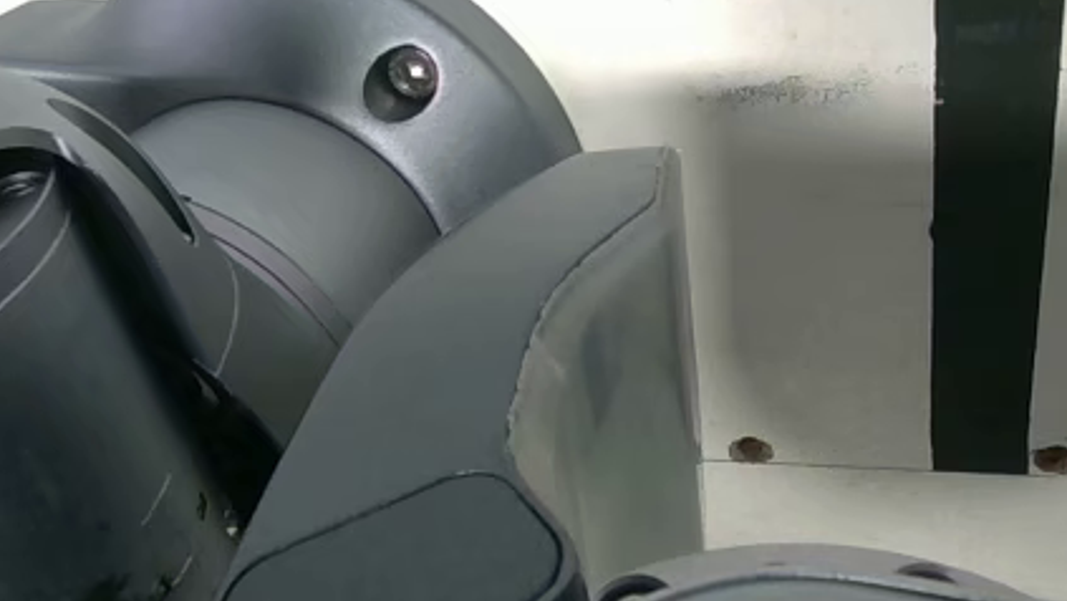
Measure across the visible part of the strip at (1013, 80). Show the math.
Real span ≈ 2.0 cm
Edges: (934, 74), (1057, 84)
Span in pixels = √((1057 − 934)² + (84 − 74)²) = 123 px
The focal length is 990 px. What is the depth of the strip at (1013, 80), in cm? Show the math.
Distance = focal length × real span / span in pixels = 990 × 2.0 / 123 = 16.1 cm
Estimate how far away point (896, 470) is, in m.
0.219
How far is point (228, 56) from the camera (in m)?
0.164
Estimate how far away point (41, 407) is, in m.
0.094
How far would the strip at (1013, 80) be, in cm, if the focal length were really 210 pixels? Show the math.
Distance = focal length × real span / span in pixels = 210 × 2.0 / 123 = 3.4 cm
